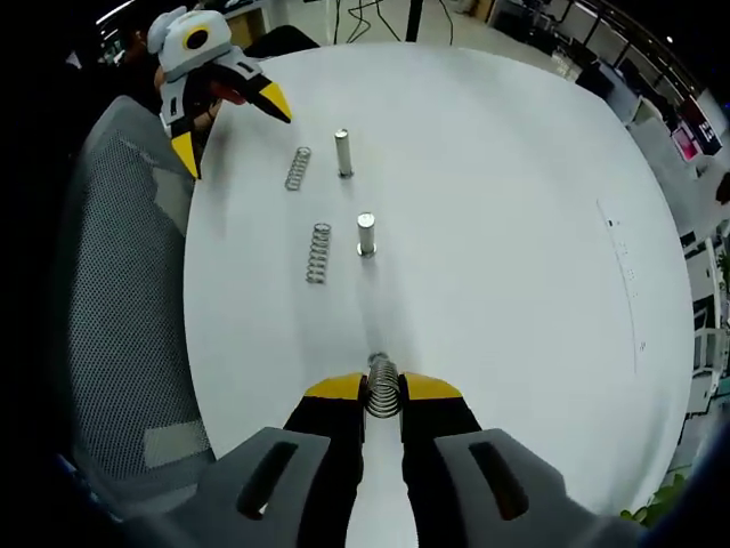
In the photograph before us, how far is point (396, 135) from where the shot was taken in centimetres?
25.5

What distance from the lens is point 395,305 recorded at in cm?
20.0

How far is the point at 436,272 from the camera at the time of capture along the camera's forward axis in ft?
0.69

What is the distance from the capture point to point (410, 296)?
20.2 centimetres

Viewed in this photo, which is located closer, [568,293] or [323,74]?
[568,293]

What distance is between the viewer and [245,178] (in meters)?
0.24

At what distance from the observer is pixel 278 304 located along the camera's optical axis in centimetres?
19.8

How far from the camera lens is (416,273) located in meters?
0.21

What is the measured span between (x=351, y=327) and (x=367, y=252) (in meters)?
0.06

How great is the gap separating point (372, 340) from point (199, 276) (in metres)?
0.19

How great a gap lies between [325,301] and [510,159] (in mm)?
284

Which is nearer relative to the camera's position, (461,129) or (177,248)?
(177,248)

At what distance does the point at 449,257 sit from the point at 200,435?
0.33 metres

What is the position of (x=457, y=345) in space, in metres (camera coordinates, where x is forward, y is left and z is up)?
(0.191, -0.072, -0.063)

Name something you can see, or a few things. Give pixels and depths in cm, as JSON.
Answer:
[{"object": "spring", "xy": [384, 385], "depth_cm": 10.9}]

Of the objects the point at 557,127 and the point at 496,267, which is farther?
the point at 557,127

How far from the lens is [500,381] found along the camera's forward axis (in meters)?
0.18

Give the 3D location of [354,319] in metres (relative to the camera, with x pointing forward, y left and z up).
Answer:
(0.196, 0.016, -0.039)
